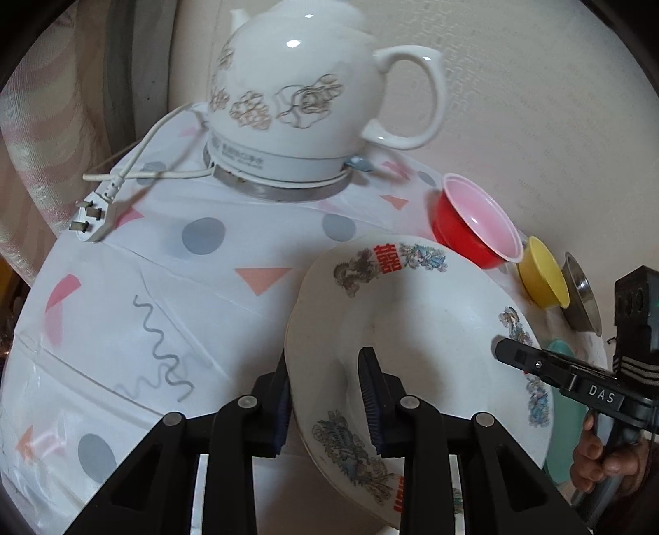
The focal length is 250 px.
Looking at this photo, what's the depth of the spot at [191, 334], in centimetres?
Estimated at 12.9 centimetres.

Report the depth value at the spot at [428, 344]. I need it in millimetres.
The spot at [428, 344] sits about 165 millimetres away.

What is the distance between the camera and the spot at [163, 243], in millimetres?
147 millimetres or so.

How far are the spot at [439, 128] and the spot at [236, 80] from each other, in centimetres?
Approximately 14.7 centimetres.

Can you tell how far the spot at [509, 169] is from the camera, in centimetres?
I'd say 29.3 centimetres.

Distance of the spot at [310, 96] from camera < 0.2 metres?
Yes

